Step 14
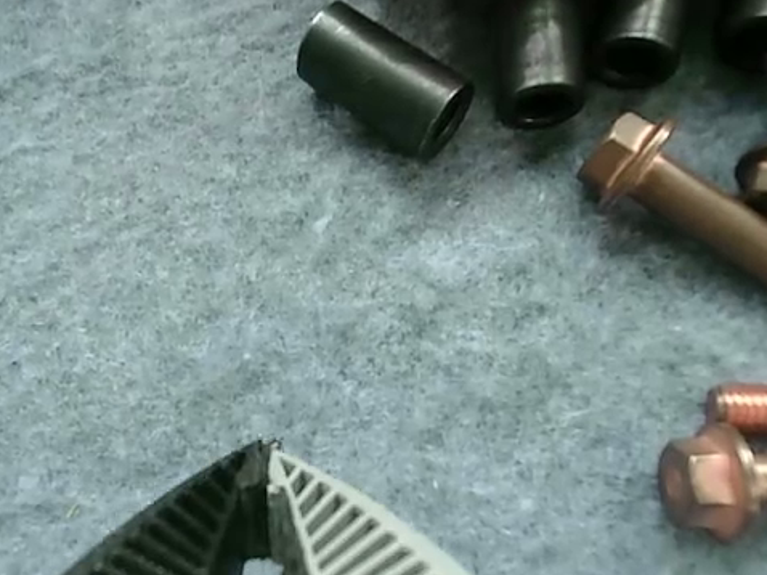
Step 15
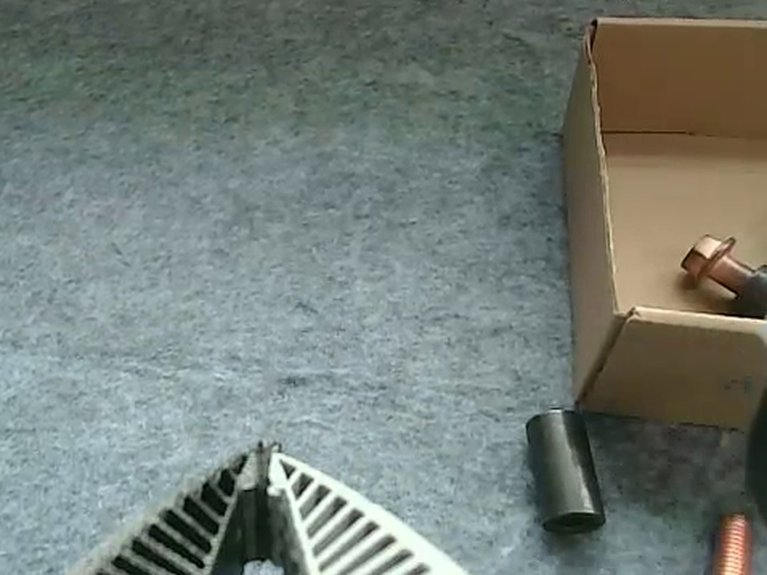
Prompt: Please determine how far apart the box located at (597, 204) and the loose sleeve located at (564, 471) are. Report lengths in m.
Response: Approximately 0.087 metres

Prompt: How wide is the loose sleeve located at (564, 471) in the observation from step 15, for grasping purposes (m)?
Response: Approximately 0.017 metres

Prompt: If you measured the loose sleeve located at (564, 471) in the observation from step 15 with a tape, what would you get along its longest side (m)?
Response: Approximately 0.037 metres

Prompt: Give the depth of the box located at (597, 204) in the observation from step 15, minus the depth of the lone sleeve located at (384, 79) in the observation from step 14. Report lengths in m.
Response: 0.089 metres

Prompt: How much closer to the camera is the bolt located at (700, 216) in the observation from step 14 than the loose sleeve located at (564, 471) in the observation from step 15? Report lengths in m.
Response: 0.077 metres

